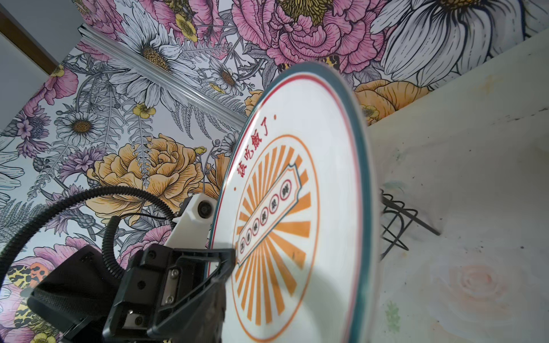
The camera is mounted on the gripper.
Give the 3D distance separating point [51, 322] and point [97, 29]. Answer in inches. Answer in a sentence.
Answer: Measured in 3D, the distance from point [51, 322] to point [97, 29] is 34.2 in.
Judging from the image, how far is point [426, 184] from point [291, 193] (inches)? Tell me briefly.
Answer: The straight-line distance between point [426, 184] and point [291, 193] is 12.6 in.
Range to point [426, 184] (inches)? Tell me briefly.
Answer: The picture puts point [426, 184] at a depth of 12.2 in.
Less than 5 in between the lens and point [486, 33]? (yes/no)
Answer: no
